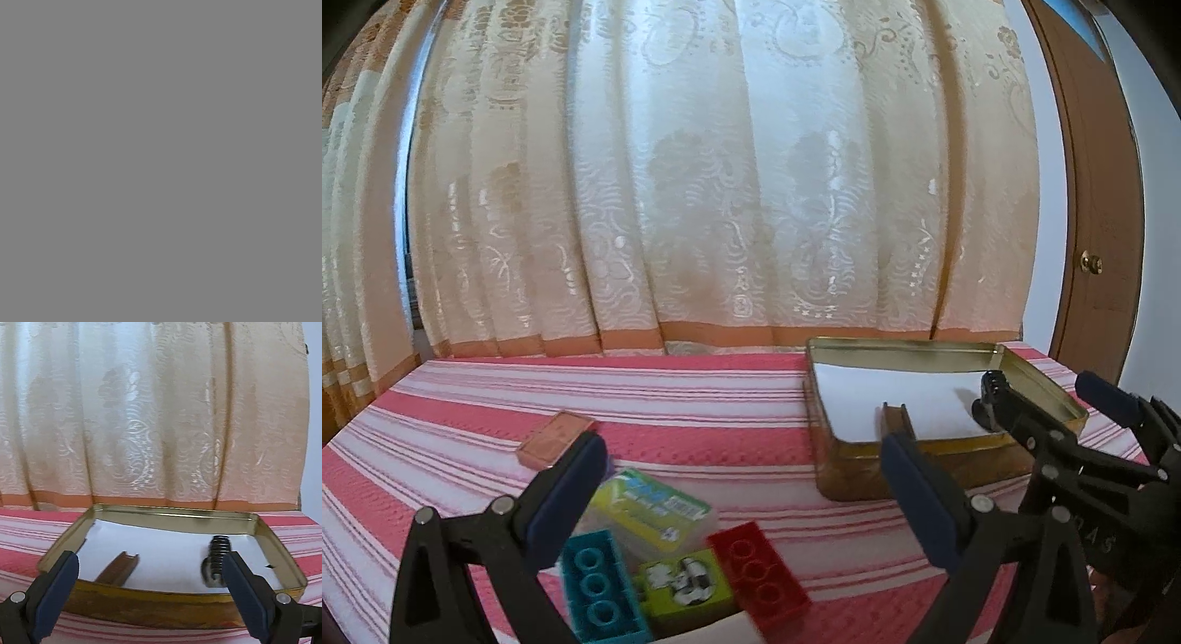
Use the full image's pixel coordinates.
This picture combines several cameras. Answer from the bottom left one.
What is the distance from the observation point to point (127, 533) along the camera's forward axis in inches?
13.65

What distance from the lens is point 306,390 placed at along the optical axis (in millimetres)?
376

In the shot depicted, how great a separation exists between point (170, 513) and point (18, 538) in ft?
0.92

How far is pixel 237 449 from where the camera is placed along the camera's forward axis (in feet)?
1.37

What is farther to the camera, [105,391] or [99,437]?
[99,437]

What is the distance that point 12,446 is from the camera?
14.81 inches

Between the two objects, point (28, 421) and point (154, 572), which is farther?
point (28, 421)

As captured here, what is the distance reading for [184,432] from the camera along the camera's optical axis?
0.42 metres

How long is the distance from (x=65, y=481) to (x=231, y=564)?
0.41m

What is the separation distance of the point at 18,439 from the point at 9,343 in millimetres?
241

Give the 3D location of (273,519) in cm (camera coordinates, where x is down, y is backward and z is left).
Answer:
(8.2, -44.3, -26.6)

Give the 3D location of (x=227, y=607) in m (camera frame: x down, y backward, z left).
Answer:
(0.113, -0.163, -0.063)

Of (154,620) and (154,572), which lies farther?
(154,572)

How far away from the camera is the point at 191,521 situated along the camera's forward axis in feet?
1.18

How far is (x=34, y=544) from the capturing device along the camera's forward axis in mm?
301

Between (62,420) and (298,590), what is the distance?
0.45 meters

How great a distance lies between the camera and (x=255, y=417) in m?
0.40

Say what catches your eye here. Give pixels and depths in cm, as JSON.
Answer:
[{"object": "gold tin tray", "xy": [168, 598], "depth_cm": 16.2}]
